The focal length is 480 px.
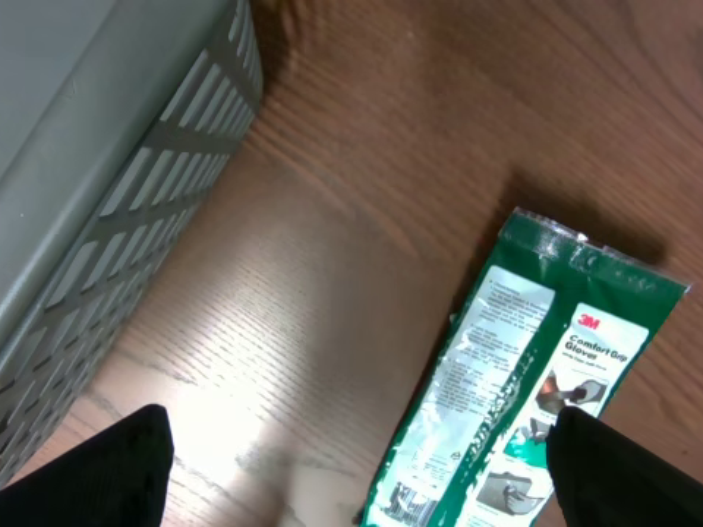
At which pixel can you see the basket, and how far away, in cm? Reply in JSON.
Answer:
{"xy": [60, 191], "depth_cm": 13.9}

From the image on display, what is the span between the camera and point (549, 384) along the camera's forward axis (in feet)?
1.15

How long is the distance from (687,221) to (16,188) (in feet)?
1.41

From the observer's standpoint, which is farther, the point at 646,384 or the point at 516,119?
the point at 646,384

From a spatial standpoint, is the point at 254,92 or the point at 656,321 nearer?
the point at 254,92

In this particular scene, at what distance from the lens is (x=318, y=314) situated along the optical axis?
379 millimetres

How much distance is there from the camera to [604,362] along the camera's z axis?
1.138 feet

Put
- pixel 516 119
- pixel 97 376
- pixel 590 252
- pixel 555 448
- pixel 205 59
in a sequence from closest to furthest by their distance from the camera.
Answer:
pixel 555 448
pixel 205 59
pixel 590 252
pixel 516 119
pixel 97 376

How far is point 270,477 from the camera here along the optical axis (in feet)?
1.31

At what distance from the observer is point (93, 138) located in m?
0.14

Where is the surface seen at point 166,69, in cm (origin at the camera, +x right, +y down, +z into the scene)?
(-5.6, -5.8, 14.3)

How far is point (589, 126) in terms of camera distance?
35.8cm

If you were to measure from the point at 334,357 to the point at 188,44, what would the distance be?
0.922 feet

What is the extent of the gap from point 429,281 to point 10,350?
0.917ft

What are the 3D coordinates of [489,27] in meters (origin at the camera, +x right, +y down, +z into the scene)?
(0.102, -0.175, 0.348)

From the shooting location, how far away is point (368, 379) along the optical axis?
1.269 ft

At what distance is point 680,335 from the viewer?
0.38 m

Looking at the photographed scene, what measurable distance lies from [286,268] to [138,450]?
0.29 metres
